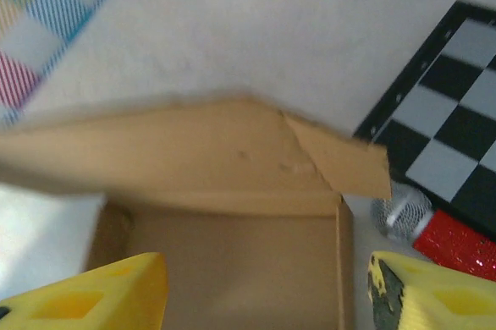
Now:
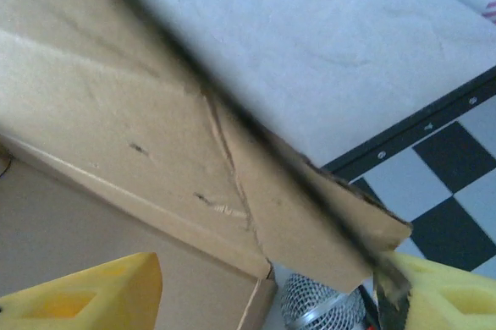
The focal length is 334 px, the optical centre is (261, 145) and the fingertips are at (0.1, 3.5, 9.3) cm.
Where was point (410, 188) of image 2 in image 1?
[428, 110]
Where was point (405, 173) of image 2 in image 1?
[420, 102]
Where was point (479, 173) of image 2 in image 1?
[471, 80]
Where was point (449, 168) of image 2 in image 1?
[449, 86]
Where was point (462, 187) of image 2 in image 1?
[463, 95]
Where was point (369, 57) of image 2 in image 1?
[362, 36]
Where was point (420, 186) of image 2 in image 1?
[434, 106]
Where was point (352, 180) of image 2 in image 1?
[385, 123]
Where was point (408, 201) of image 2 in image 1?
[431, 120]
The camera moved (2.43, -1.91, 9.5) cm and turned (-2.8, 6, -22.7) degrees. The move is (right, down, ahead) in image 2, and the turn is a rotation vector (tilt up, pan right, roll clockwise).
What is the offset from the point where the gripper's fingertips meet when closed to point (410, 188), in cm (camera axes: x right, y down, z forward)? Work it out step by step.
Same point in image 1: (428, 110)
Lens distortion: small
Without the rotation = (428, 110) rotated by (2.8, -6, 22.7) degrees = (391, 154)
Shift in y = 154 - 188 = -34 px
Pixels from centre = 154 - 145 = 9 px
Depth = (focal length · move down - pixels from centre · move ahead) / shift = (334 · (-1.91) - 9 · 9.5) / (-34) = (-637.94 - 85.5) / (-34) = -723.44 / (-34) = 21.3 cm
Right of the camera = (x - centre x) · depth / focal length = (410 - 261) · 21.3 / 334 = 9.5 cm
Down from the camera = (y - centre y) · depth / focal length = (188 - 145) · 21.3 / 334 = 2.7 cm
Offset = (right, down, depth) - fingertips = (9.5, 2.7, 21.3) - (0.1, 3.5, 9.3) = (9.4, -0.8, 12.0) cm
Between the fingers? no
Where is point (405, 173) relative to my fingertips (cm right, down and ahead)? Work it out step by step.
Same point in image 1: (420, 102)
Lens distortion: small
Without the rotation = (420, 102) rotated by (2.8, -6, 22.7) degrees = (387, 144)
Shift in y = 144 - 173 = -29 px
Pixels from centre = 144 - 145 = -1 px
Depth = (focal length · move down - pixels from centre · move ahead) / shift = (334 · (-1.91) - (-1) · 9.5) / (-29) = (-637.94 - (-9.5)) / (-29) = -628.44 / (-29) = 21.7 cm
Right of the camera = (x - centre x) · depth / focal length = (405 - 261) · 21.7 / 334 = 9.4 cm
Down from the camera = (y - centre y) · depth / focal length = (173 - 145) · 21.7 / 334 = 1.8 cm
Offset = (right, down, depth) - fingertips = (9.4, 1.8, 21.7) - (0.1, 3.5, 9.3) = (9.3, -1.7, 12.4) cm
Between the fingers? no
